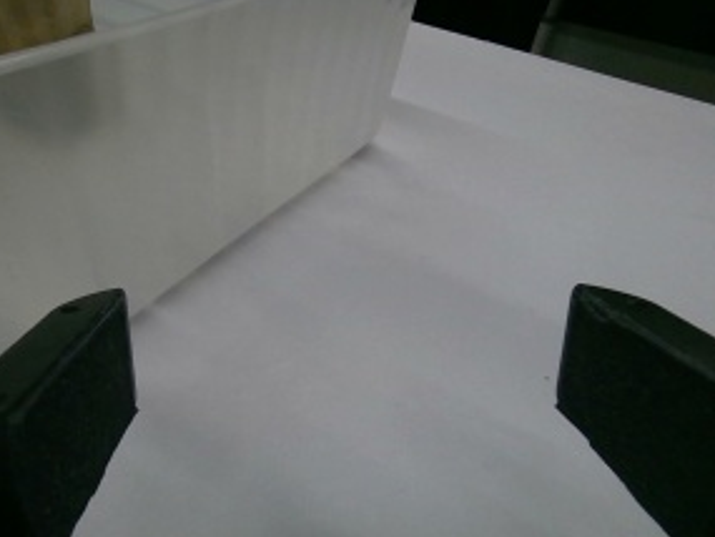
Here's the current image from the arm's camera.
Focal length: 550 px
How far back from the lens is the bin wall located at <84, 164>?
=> about 12.9 cm
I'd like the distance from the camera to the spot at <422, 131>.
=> about 30.9 cm
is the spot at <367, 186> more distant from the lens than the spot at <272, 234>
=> yes
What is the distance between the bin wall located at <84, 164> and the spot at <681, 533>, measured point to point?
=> about 13.7 cm
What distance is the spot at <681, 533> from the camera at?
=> about 7.9 cm
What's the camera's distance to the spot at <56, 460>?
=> about 6.4 cm
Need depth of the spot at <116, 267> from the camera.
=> about 15.7 cm
